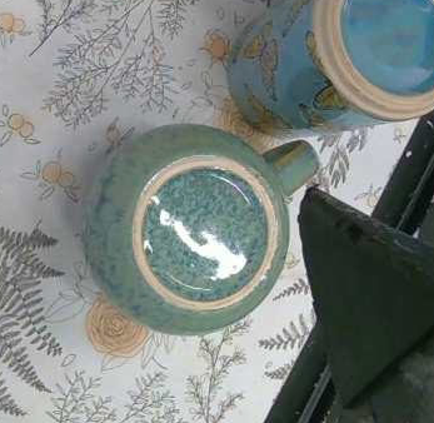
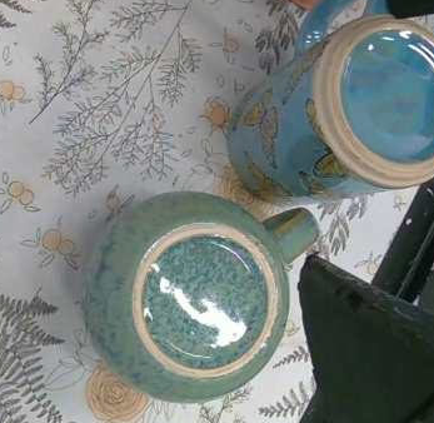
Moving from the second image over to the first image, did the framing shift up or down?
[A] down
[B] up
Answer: A
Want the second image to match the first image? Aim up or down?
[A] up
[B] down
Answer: B
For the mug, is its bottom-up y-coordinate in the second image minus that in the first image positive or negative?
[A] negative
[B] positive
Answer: A
